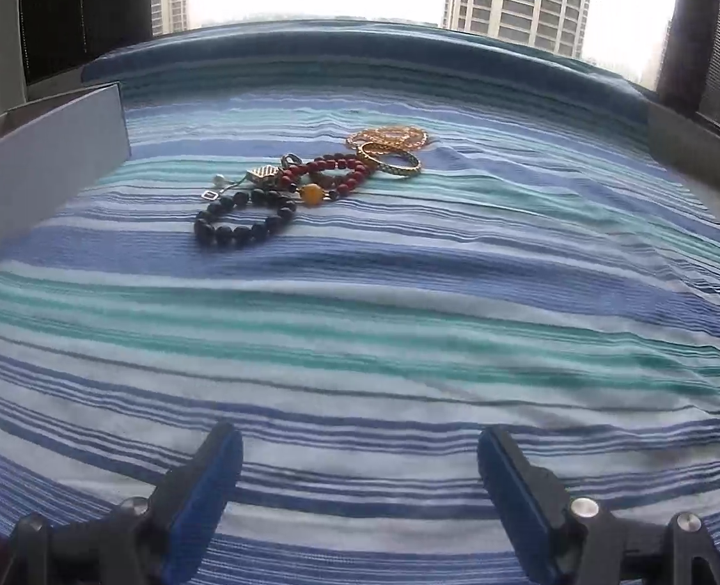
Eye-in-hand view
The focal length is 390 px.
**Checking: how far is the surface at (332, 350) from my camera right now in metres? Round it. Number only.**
0.20

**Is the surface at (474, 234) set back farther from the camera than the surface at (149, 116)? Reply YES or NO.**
NO.

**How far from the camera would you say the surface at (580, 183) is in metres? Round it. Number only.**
0.40

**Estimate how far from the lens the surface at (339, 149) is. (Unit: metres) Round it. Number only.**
0.42

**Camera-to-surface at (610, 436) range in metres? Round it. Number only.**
0.16

